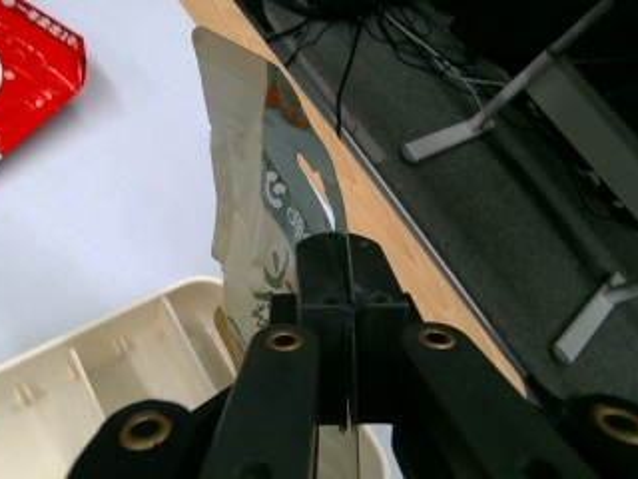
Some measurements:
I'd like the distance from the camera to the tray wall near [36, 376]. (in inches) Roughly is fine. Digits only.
8
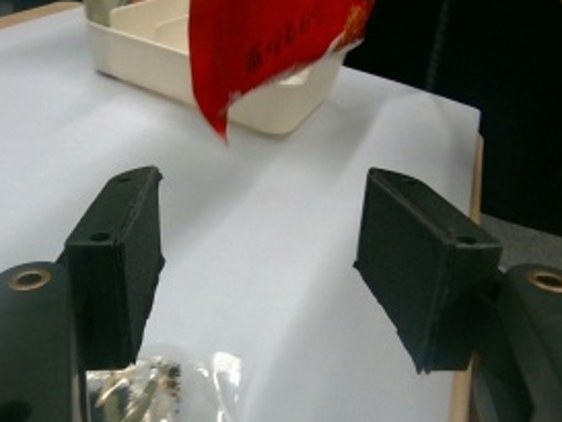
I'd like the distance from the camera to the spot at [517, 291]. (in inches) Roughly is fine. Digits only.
3
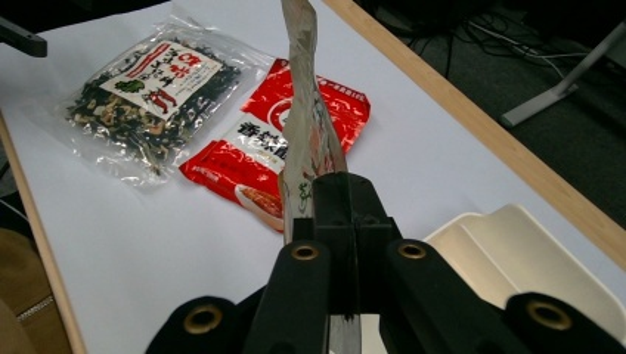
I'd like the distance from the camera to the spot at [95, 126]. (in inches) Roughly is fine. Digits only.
15
